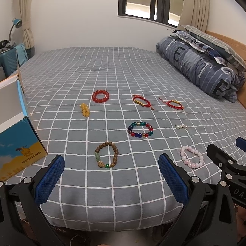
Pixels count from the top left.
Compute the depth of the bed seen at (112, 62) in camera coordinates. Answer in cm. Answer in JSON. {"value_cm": 79.1}
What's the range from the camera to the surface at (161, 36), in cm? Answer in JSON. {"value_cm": 99.4}
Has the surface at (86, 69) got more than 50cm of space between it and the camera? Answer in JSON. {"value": true}
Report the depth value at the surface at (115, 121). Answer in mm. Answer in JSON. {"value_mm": 320}
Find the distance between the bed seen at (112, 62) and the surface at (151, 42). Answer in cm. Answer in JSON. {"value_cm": 66.3}
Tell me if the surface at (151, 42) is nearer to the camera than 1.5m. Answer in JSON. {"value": true}
